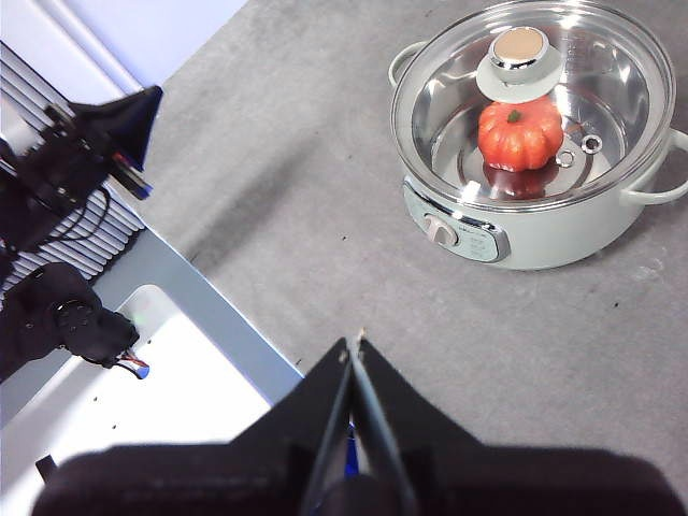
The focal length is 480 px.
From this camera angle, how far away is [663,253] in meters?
0.47

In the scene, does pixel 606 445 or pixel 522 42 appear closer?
pixel 522 42

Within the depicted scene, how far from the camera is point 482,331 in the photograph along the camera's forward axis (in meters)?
0.49

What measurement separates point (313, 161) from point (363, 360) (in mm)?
572

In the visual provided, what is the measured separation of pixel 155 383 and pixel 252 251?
19.7 cm

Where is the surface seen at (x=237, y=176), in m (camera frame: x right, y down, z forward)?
(-0.165, -0.113, 0.691)

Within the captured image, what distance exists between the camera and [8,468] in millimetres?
597

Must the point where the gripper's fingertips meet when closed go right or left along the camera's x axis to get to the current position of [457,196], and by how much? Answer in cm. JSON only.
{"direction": "right", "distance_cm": 9.1}

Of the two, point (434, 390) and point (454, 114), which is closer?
point (434, 390)

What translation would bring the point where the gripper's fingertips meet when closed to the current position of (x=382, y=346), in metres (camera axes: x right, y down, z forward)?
(0.032, 0.071, 0.385)

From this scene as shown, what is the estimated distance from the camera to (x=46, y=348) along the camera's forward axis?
1.662 ft

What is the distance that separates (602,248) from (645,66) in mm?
174

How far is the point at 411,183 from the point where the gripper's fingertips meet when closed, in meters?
0.35

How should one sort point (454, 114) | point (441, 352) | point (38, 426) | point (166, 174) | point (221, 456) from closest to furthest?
1. point (221, 456)
2. point (441, 352)
3. point (454, 114)
4. point (38, 426)
5. point (166, 174)

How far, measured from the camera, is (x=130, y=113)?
0.44 meters

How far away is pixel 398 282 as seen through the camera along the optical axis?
1.793 ft

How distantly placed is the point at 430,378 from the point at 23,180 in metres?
0.41

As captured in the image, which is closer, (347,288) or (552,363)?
(552,363)

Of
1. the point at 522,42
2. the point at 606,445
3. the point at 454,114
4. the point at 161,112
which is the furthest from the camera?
the point at 161,112

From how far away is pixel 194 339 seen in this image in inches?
23.64

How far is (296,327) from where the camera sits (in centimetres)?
55.9

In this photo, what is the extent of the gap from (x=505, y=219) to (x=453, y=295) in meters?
0.14

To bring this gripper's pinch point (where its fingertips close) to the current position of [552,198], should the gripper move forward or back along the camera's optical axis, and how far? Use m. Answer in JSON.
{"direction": "forward", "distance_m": 0.255}

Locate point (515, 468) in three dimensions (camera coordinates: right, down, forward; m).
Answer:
(0.018, 0.024, 0.055)

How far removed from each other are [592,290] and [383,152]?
0.991 feet

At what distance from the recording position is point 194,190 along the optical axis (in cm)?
70.4

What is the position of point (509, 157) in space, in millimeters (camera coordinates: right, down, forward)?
(150, -95, 467)
